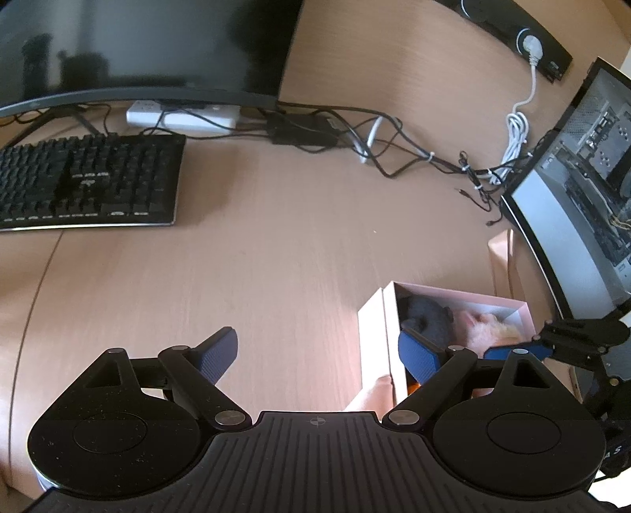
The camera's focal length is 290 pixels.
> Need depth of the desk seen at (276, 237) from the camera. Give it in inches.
12.6 in
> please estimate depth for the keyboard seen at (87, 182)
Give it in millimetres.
243 mm
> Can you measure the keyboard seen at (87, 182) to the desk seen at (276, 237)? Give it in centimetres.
23.0 cm
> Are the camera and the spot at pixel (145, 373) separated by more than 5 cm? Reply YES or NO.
YES
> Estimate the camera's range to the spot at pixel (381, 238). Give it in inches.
14.5 in
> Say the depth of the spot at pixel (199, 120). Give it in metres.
0.379 m
